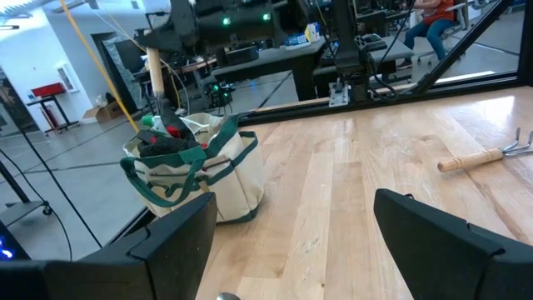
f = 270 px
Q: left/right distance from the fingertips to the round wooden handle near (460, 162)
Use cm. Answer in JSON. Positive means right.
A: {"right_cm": 26.0}
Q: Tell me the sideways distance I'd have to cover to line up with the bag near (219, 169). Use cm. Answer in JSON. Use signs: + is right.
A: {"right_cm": -7.1}
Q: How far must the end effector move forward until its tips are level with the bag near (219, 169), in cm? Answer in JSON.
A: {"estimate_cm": 20.5}
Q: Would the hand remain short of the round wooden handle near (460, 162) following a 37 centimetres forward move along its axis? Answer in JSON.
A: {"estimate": false}
